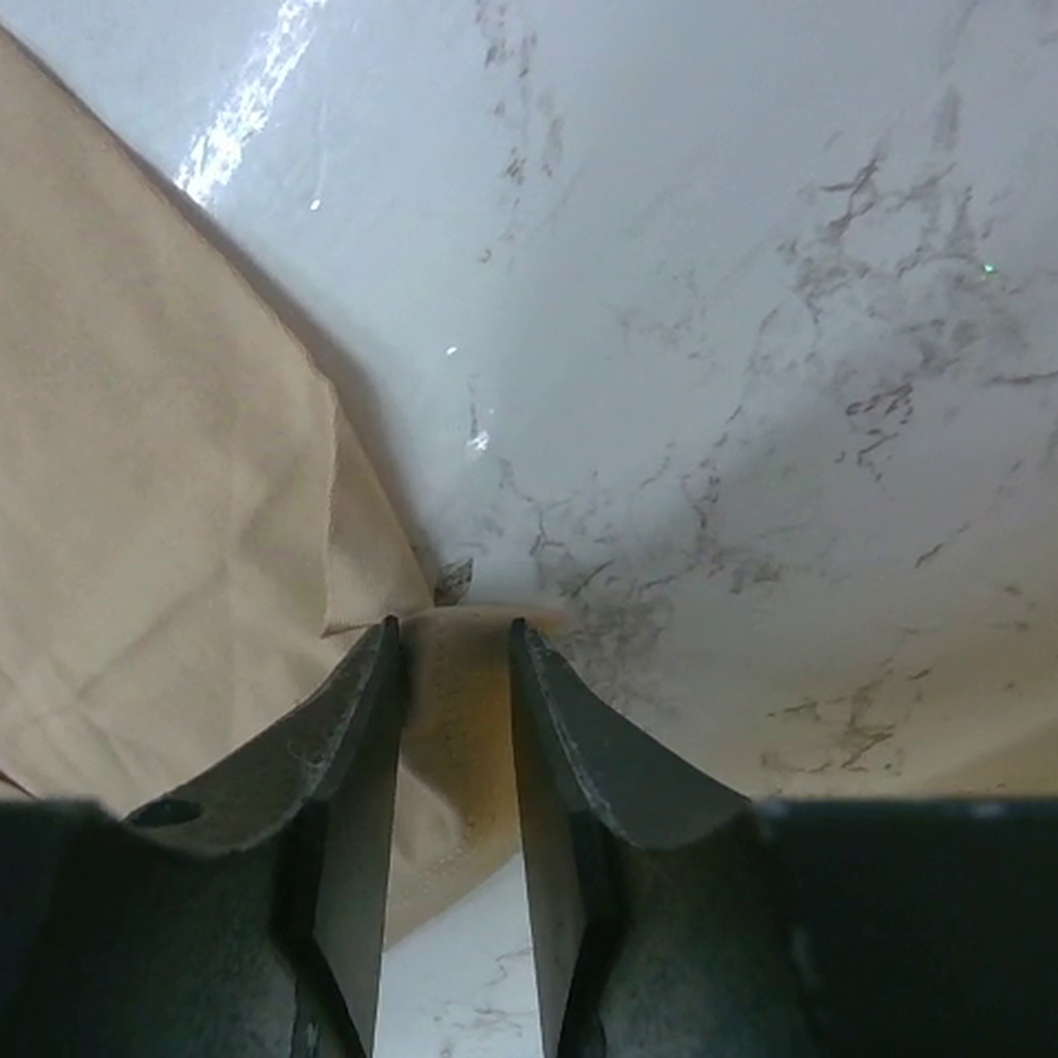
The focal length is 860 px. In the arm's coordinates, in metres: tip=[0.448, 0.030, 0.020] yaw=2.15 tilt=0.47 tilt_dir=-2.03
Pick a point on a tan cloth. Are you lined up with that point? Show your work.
Tan cloth: pixel (80, 519)
Going straight down, the gripper lands at: (458, 642)
Gap right in the image ~ -0.078 m
Gap up in the image ~ 0.012 m
Image right, in the arm's axes = (cos(yaw), sin(yaw)) = (cos(2.15), sin(2.15)) = (-0.547, 0.837)
Image up, in the arm's axes = (-sin(yaw), cos(yaw)) = (-0.837, -0.547)
Move = gap right * image right + gap up * image up = -0.078 * (-0.547, 0.837) + 0.012 * (-0.837, -0.547) = (0.033, -0.072) m
Goal = tip + move = (0.448, 0.030) + (0.033, -0.072) = (0.481, -0.042) m
Distance to move = sqrt(0.033**2 + (-0.072)**2) = 0.079 m
Lined up (within 0.02 m)? 0.079 >= 0.02, so no
